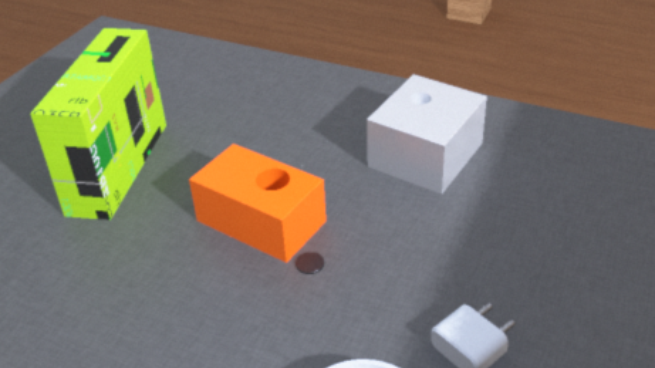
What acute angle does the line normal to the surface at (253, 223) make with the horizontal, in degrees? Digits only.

0

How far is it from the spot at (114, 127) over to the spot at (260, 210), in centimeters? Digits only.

14

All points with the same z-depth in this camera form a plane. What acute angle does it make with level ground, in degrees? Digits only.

50

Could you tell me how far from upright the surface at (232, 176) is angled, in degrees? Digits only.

90

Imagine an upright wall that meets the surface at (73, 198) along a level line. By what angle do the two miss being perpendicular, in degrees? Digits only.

90

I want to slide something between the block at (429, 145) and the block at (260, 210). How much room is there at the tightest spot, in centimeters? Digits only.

7

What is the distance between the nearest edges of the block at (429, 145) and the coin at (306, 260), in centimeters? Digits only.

11

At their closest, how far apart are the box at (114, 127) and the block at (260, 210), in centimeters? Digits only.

7

